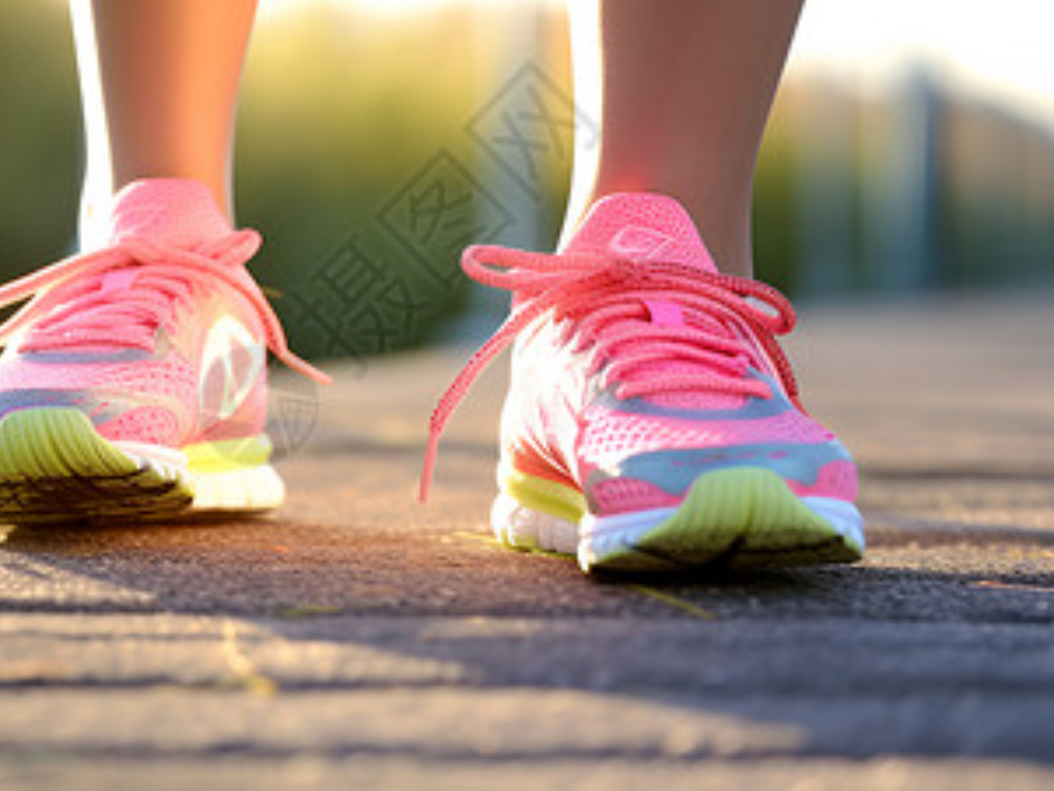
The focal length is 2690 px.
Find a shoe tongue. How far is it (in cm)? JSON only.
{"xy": [642, 232], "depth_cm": 102.0}
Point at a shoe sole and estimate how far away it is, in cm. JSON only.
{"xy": [698, 530], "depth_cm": 90.1}
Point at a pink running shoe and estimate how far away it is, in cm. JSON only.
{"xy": [653, 407], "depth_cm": 96.6}
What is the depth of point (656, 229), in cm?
102.1
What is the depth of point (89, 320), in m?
1.06
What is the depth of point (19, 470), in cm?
97.7
